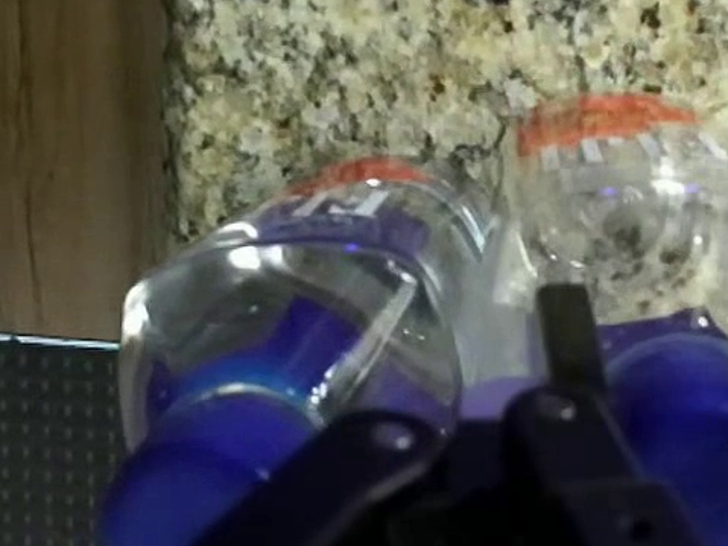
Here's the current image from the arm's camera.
<question>The spot at pixel (283, 492) is how far from the spot at pixel (579, 320)? Answer in cm.</question>
<answer>Approx. 5.6 centimeters.</answer>
<question>In terms of distance to the camera, which is greater: the spot at pixel (579, 320) or the spot at pixel (31, 192)?</question>
<answer>The spot at pixel (31, 192).</answer>
<question>Between the spot at pixel (148, 387) and the spot at pixel (306, 70), which is at greater depth?</question>
<answer>The spot at pixel (306, 70).</answer>
